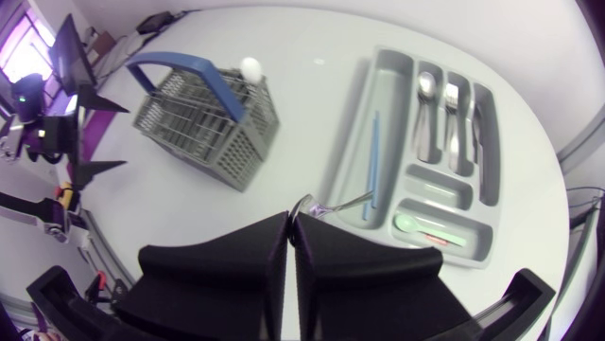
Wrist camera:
Question: For the spot at (320,12) and the spot at (471,153), which is farther from the camera?
Answer: the spot at (320,12)

Question: Find the distance between the spot at (456,64) and the camera.
Answer: 15.7 inches

Question: Camera-to-spot at (250,120) range?
Answer: 11.1 inches

Question: Using depth, how far is the spot at (457,61) from the spot at (250,120)?
Answer: 21.6 inches

